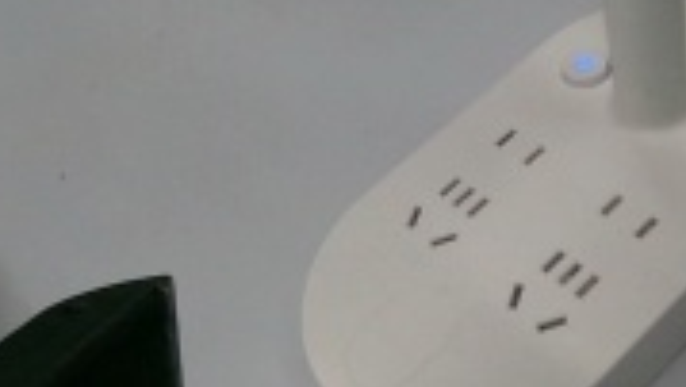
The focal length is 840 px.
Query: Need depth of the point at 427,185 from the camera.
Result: About 10.1 inches.
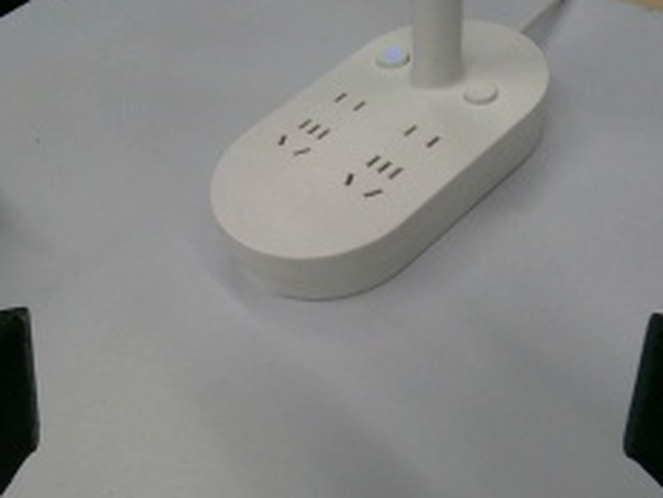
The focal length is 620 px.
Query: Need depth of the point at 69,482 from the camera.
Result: About 9.0 inches.
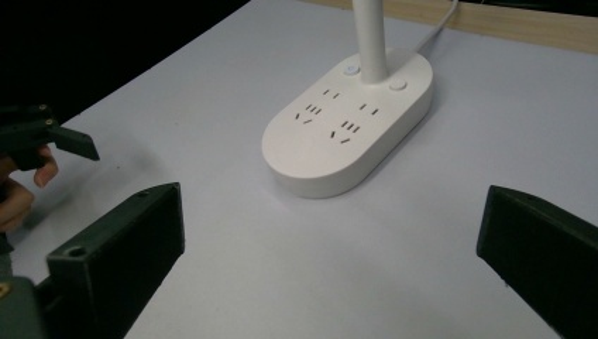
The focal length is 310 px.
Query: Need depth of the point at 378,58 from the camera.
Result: About 10.2 inches.
